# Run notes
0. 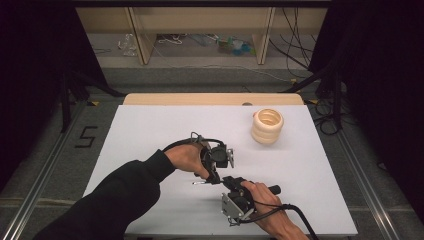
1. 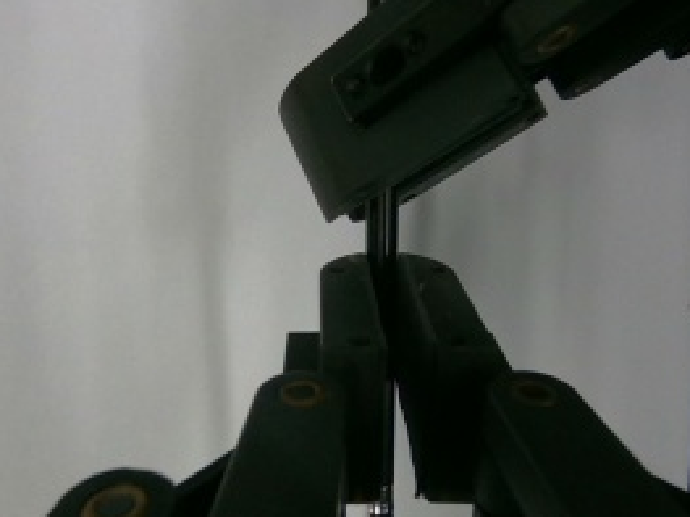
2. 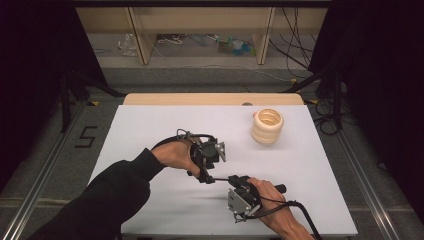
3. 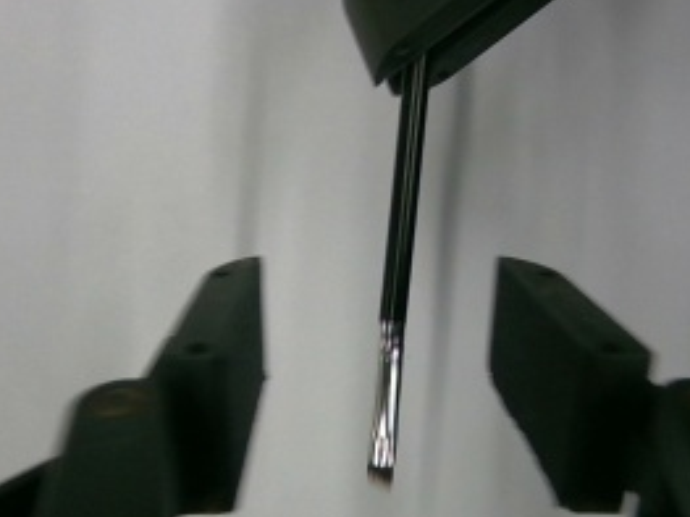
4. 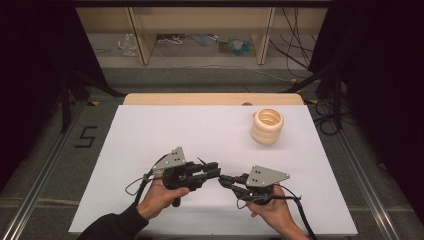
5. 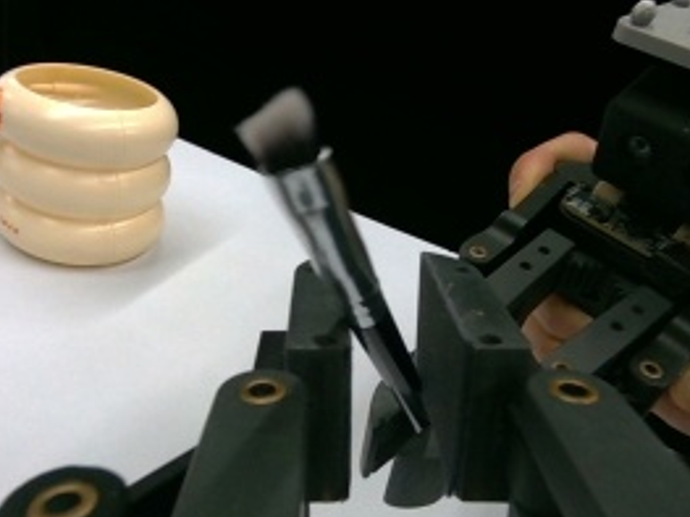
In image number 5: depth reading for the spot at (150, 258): 379 mm
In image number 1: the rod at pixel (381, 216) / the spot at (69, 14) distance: 138 mm
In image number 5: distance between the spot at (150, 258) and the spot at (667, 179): 310 mm
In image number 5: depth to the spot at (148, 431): 260 mm
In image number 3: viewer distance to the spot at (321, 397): 204 mm
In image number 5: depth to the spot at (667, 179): 164 mm
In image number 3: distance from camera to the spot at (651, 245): 208 mm
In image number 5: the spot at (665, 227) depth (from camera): 174 mm
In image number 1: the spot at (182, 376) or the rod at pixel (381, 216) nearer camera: the rod at pixel (381, 216)
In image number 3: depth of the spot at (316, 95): 206 mm
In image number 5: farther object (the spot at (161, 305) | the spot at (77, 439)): the spot at (161, 305)
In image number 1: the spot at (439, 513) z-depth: 196 mm
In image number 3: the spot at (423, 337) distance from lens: 205 mm
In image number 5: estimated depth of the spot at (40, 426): 245 mm
